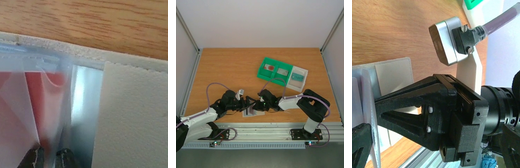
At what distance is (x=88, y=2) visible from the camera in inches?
3.05

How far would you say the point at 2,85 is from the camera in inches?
3.11

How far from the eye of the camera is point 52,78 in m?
0.084

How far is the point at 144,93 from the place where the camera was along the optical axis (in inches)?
2.88

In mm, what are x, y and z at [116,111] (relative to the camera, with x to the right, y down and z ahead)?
(10, 9, 79)

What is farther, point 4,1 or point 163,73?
point 4,1

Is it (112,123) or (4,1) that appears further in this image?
(4,1)

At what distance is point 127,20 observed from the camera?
2.82 inches

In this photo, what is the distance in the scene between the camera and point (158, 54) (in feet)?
0.225

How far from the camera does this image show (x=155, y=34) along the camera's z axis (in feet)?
0.223

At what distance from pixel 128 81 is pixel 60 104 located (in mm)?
25

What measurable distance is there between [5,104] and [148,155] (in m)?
0.047

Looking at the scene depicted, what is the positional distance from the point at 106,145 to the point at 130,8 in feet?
0.139

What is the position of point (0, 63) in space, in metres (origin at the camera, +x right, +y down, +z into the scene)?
(-0.027, -0.007, 0.078)

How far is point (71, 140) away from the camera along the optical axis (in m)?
0.089

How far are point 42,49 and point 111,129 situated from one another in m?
0.038

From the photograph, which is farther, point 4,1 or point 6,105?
point 4,1

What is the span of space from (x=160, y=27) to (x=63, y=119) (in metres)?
0.043

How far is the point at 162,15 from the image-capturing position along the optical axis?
66mm

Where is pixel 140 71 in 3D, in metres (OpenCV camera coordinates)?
(0.016, -0.004, 0.072)
